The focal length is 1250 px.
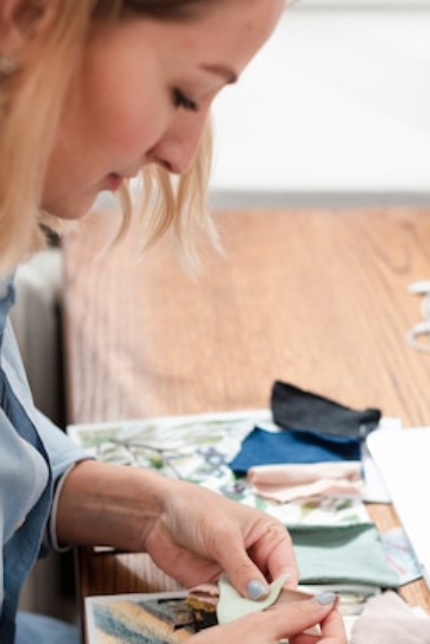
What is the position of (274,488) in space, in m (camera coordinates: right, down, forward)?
(0.05, 0.15, 1.14)

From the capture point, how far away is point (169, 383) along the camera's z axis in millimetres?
1281

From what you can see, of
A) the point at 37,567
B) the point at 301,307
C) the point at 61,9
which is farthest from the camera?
the point at 37,567

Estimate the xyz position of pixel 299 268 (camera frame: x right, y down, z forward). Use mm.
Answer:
(99, -62, 1481)

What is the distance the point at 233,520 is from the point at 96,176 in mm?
327

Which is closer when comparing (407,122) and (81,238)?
(81,238)

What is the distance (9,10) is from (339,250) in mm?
847

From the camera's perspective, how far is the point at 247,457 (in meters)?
1.16

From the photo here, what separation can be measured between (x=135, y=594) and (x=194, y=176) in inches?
14.0

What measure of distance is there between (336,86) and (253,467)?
0.97m

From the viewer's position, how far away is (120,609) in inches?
39.0

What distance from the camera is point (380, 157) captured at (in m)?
1.75

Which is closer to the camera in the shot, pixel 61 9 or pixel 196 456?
pixel 61 9

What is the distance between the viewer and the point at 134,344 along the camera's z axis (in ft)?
4.35

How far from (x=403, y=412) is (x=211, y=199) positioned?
501 mm

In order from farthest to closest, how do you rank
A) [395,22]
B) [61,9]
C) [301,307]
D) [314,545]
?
[395,22], [301,307], [314,545], [61,9]

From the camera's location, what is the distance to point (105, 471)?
1107 mm

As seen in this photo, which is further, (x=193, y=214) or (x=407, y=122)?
(x=407, y=122)

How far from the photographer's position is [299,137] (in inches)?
71.1

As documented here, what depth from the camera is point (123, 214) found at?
1.12 meters

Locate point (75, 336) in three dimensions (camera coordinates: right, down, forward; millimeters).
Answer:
(-150, 15, 1338)

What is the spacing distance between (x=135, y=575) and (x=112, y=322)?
1.26 feet

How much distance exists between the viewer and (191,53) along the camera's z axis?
2.57 feet
